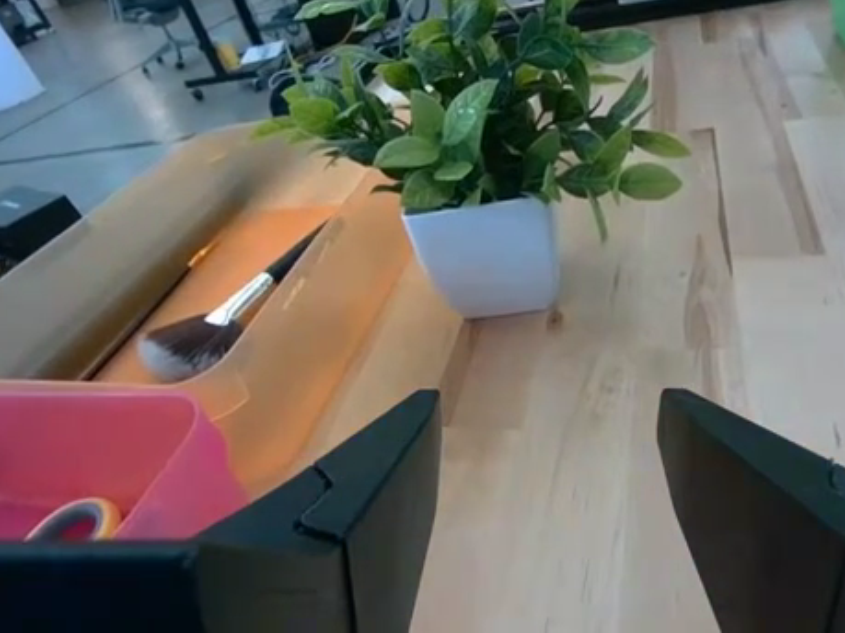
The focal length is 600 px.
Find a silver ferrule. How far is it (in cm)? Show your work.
Position in the image: (249, 293)
Endpoints: (213, 323), (271, 278)
Span in the image = sqrt((271 - 213)**2 + (323 - 278)**2) = 73 px
Physical span ~ 4.4 cm
Depth = focal length * physical span / span in the image = 600 * 4.4 / 73 = 36.2 cm
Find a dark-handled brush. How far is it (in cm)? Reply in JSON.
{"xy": [185, 346], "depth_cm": 31.2}
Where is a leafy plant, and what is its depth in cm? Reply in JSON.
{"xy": [507, 137], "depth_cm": 25.1}
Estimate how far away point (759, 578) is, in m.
0.074
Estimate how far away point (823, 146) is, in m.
0.361
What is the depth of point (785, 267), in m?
0.284
